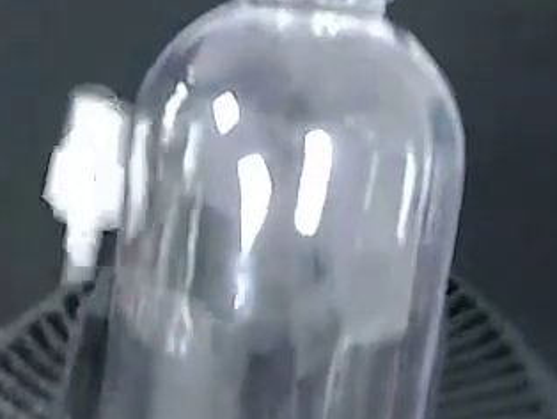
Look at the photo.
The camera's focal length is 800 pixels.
Prompt: How much deeper does the spot at pixel (86, 0) sit in the image than the spot at pixel (39, 387)? I need it in centimetres.
Response: 16.5cm

Prompt: How much distance separates the camera from the spot at pixel (22, 379)? I need it in centimetres.
Response: 12.2cm

Prompt: depth of the spot at pixel (45, 274)
I need it in centimetres.
Response: 26.0cm

